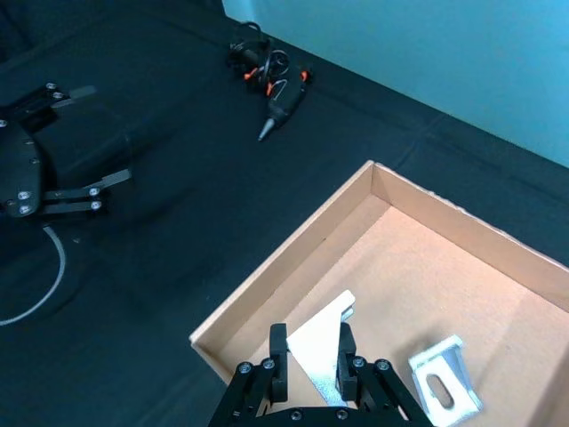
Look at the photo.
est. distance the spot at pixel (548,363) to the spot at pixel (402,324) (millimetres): 96
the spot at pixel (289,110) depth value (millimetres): 391
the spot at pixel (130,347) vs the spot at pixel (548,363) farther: spot at pixel (130,347)
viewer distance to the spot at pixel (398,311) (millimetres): 263
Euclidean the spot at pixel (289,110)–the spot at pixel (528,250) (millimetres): 263
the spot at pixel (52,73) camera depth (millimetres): 510
